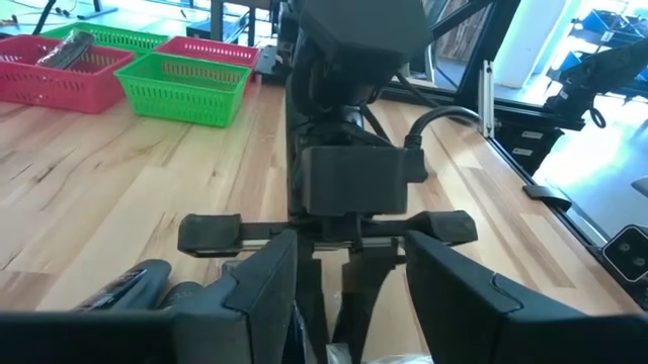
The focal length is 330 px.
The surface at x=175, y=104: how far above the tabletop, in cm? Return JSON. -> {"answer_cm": 2.5}
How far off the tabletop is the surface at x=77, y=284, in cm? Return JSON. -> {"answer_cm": 0.0}
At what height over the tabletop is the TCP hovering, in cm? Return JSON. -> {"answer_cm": 14.3}
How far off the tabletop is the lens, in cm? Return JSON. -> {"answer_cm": 22.1}
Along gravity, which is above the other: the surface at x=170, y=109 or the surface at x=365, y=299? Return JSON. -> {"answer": "surface at x=365, y=299"}
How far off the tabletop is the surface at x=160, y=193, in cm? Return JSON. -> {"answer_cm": 0.0}
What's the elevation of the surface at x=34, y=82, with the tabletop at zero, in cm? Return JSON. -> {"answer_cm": 3.5}
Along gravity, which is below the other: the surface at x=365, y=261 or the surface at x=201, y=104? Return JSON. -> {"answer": "surface at x=201, y=104"}
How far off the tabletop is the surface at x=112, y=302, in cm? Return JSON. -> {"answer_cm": 4.0}
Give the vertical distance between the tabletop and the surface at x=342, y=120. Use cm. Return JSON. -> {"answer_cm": 13.4}
